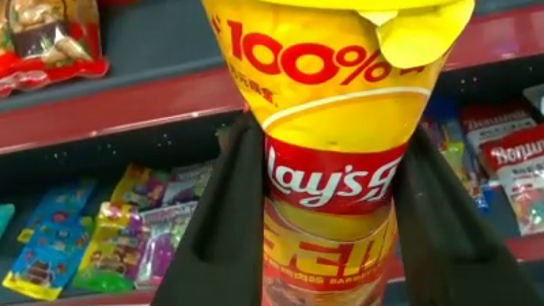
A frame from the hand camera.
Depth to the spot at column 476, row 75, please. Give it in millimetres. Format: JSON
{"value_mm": 782}
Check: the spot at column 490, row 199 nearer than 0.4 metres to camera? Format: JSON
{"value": false}
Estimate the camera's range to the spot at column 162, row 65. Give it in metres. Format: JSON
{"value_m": 0.416}
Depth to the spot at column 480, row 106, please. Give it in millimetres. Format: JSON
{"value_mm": 809}
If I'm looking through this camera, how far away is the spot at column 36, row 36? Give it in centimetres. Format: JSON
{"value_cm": 43.4}
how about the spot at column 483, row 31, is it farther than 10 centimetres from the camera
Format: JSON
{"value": true}
